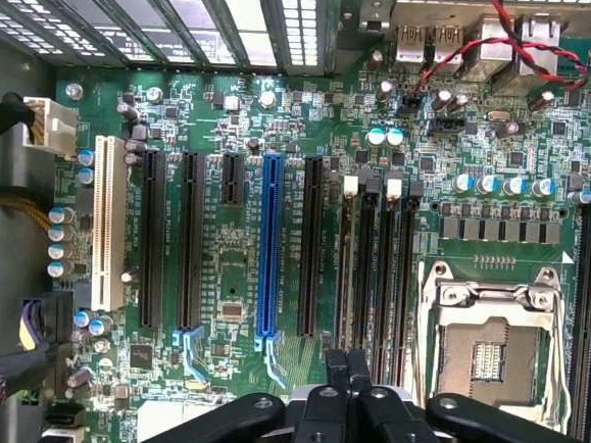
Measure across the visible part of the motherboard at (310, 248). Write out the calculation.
Physical size ≈ 27.1 cm
Edges: (49, 266), (580, 231)
Size in pixels = √((580 - 49)² + (266 - 231)²) = 532 px
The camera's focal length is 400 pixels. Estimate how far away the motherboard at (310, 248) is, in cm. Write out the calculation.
Depth = focal length · physical size / size in pixels = 400 · 27.1 / 532 = 20.4 cm
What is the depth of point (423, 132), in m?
0.204
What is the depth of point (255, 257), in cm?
20.9
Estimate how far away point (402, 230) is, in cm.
20.2
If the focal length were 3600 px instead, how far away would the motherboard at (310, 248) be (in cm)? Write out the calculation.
Depth = focal length · physical size / size in pixels = 3600 · 27.1 / 532 = 183.4 cm
